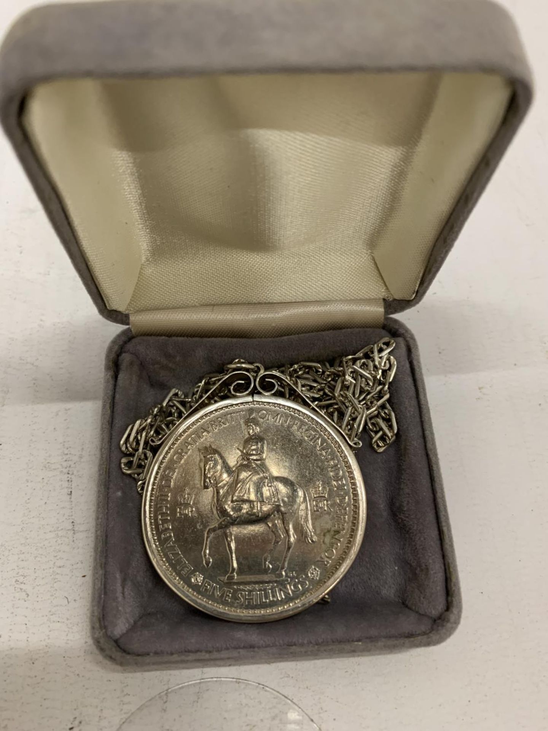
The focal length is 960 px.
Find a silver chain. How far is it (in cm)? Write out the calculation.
Location: (300, 383)
Edges: (126, 430), (392, 379)
Size in pixels = √((392 - 126)² + (430 - 379)²) = 271 px
True size ≈ 5.2 cm
Depth = focal length · true size / size in pixels = 960 · 5.2 / 271 = 18.4 cm
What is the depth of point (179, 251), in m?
0.18
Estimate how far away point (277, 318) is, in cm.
18.7
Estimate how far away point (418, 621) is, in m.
0.17
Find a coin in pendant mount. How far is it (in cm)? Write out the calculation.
Location: (254, 509)
Edges: (188, 602), (318, 415)
Size in pixels = √((318 - 188)² + (602 - 415)²) = 228 px
True size ≈ 4.1 cm
Depth = focal length · true size / size in pixels = 960 · 4.1 / 228 = 17.3 cm
